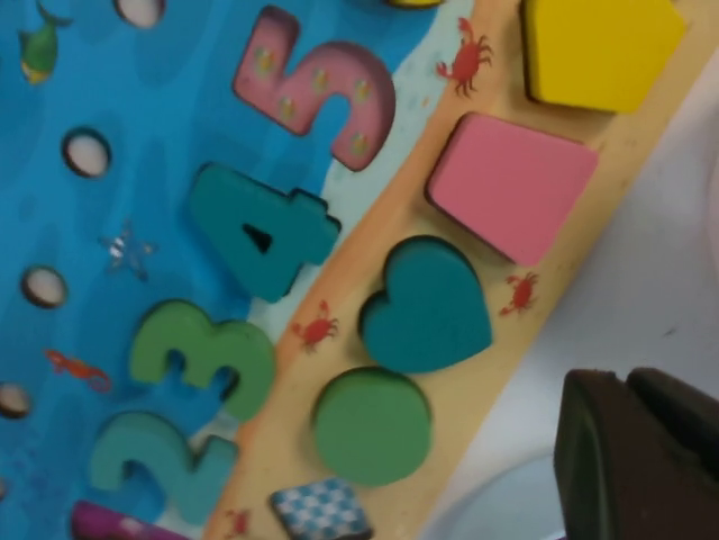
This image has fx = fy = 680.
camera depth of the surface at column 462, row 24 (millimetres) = 164
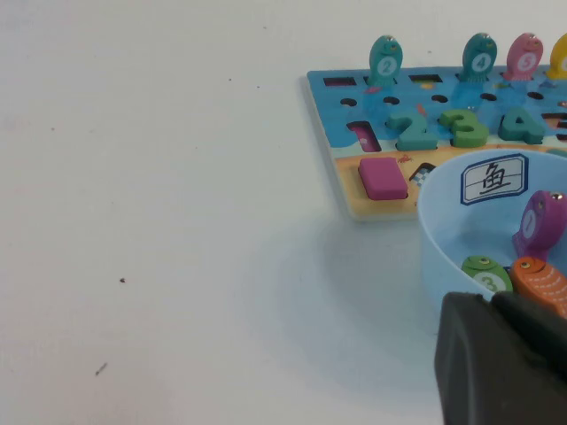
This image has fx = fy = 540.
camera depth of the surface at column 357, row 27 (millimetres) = 544
